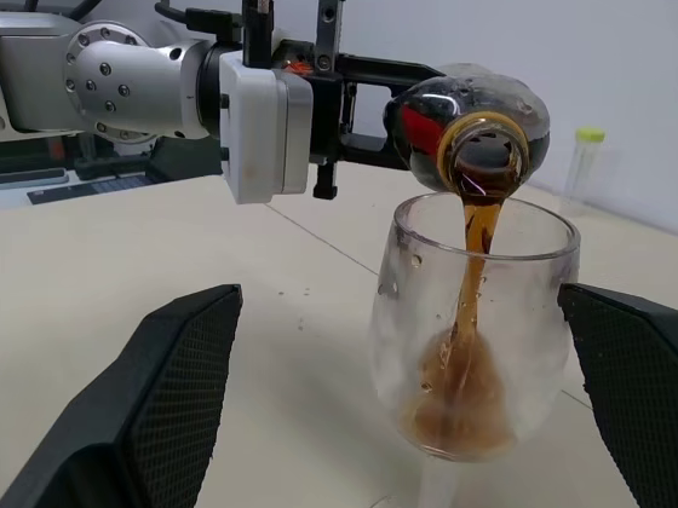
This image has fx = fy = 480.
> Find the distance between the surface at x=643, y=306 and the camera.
7.7 cm, roughly.
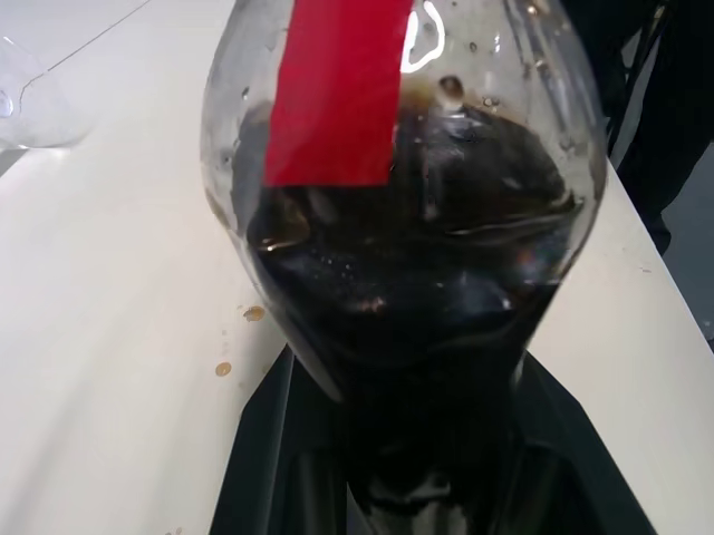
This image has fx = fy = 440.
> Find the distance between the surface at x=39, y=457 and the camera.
12.9 cm, roughly.
